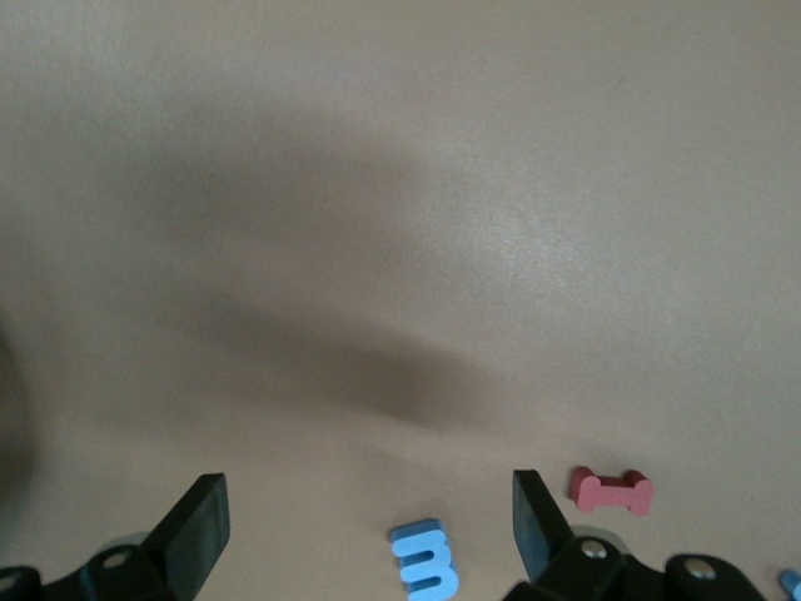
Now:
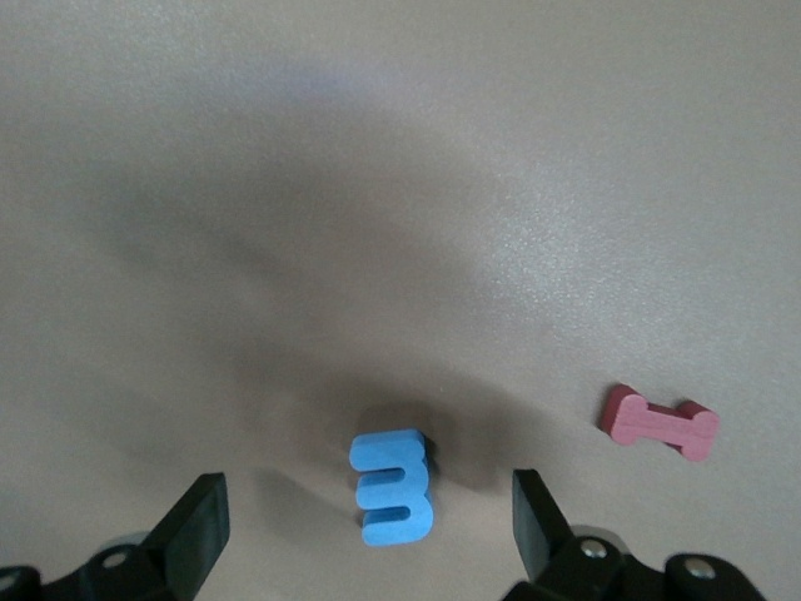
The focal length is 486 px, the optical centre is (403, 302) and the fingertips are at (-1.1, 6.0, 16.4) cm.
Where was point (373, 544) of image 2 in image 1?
out of view
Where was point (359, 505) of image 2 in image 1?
[403, 579]
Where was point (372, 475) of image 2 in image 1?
[410, 557]
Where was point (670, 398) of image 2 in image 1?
[618, 470]
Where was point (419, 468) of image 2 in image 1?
[443, 549]
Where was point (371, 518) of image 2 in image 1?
[413, 588]
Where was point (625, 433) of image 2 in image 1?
[586, 503]
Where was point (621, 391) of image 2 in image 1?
[581, 473]
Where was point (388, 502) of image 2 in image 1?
[424, 575]
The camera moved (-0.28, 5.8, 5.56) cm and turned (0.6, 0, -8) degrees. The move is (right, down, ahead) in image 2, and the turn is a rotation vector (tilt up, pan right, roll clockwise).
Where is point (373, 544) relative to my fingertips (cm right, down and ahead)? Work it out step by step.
In image 1: out of view, so can't triangulate
Depth ≈ 15.6 cm
Right of the camera = (x − centre x) × depth / focal length = (373 − 403) × 15.6 / 486 = -1.0 cm
Down from the camera = (y − centre y) × depth / focal length = (544 − 302) × 15.6 / 486 = 7.8 cm
From the fingertips = (right, down, depth) − fingertips = (-1.0, 7.8, 15.6) − (-1.1, 6.0, 16.4) = (0.1, 1.8, -0.8) cm
Between the fingers? maybe
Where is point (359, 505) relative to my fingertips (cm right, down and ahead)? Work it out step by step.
In image 1: (403, 579)
Lens distortion: small
With the camera's turn undone = (403, 579) rotated by (-0.6, 0, 8) degrees = (364, 583)
Disparity in y = 583 − 505 = 78 px
Pixels from centre = 583 − 302 = 281 px
Depth = (focal length × move down − pixels from centre × move ahead) / disparity = (486 × 5.8 − 281 × 5.56) / 78 = (2818.8 − 1562.36) / 78 = 1256.44 / 78 = 16.1 cm
Right of the camera = (x − centre x) × depth / focal length = (359 − 403) × 16.1 / 486 = -1.5 cm
Down from the camera = (y − centre y) × depth / focal length = (505 − 302) × 16.1 / 486 = 6.7 cm
From the fingertips = (right, down, depth) − fingertips = (-1.5, 6.7, 16.1) − (-1.1, 6.0, 16.4) = (-0.4, 0.7, -0.3) cm
Between the fingers? yes
